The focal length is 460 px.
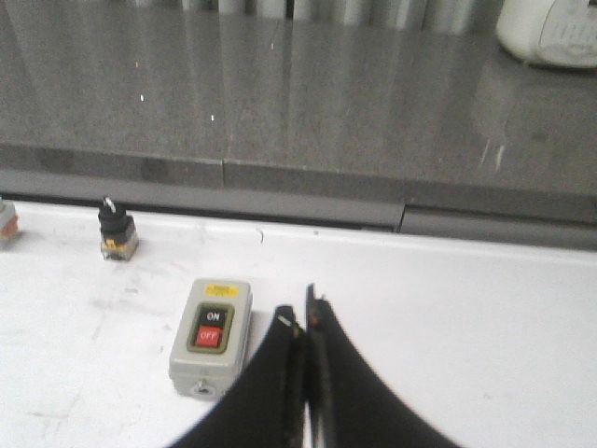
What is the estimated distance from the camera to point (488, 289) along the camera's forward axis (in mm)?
526

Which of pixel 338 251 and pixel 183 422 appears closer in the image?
pixel 183 422

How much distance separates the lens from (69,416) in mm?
381

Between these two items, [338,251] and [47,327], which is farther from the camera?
[338,251]

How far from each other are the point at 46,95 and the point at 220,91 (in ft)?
0.77

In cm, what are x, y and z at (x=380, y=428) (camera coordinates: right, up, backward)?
(1.2, -3.0, -6.4)

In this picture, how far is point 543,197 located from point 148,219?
1.548 feet

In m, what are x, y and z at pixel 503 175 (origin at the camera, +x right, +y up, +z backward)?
(0.245, 0.045, -0.545)

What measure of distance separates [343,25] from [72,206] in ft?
2.29

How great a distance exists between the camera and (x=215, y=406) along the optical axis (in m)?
0.07

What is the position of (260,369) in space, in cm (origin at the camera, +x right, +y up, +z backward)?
(-0.6, -2.8, -8.2)

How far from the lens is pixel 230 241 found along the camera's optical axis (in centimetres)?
56.2

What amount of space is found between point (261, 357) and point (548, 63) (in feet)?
3.02

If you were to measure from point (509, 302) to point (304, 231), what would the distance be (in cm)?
24.9

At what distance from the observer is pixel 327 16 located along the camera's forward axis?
1.04 m

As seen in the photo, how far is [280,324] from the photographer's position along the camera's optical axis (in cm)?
9.9

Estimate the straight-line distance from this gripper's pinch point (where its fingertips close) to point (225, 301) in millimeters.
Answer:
316

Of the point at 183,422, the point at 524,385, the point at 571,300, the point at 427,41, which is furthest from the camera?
the point at 427,41

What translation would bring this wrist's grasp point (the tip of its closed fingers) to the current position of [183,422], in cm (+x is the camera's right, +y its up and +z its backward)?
(-9.6, -14.1, -26.7)

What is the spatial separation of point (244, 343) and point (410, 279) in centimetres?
21.6

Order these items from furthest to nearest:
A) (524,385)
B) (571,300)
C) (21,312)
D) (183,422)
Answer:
1. (571,300)
2. (21,312)
3. (524,385)
4. (183,422)

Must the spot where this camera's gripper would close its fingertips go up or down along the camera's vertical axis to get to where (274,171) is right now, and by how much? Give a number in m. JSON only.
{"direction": "up", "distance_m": 0.081}

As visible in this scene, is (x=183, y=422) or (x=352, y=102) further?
(x=352, y=102)

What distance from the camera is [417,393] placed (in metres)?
0.42

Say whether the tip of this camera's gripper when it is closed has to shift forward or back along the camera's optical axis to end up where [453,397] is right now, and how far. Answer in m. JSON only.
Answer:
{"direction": "forward", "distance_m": 0.302}

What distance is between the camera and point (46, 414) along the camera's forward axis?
1.250 ft

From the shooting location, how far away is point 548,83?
2.609 feet
